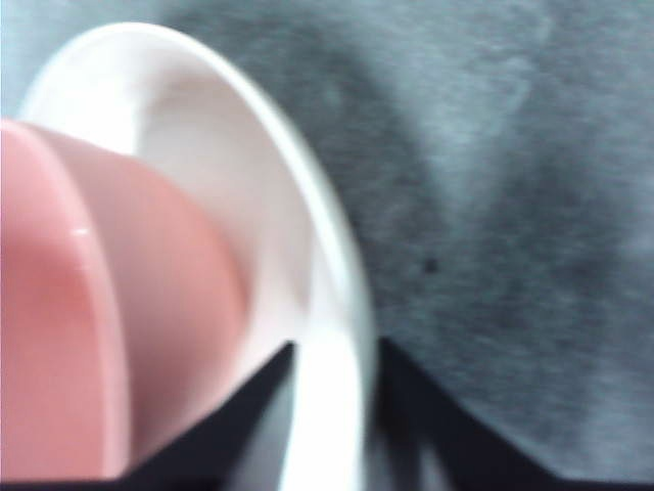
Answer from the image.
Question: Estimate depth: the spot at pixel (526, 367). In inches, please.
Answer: Maybe 4.3 inches.

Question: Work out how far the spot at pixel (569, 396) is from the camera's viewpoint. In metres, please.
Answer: Close to 0.104 metres.

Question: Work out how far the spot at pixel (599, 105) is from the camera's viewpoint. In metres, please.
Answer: Depth: 0.093 metres.

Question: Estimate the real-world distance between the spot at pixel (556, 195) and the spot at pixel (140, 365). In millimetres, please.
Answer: My estimate is 94 millimetres.

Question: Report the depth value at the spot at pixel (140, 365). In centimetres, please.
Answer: Close to 9.4 centimetres.

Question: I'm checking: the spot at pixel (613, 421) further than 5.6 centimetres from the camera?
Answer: Yep

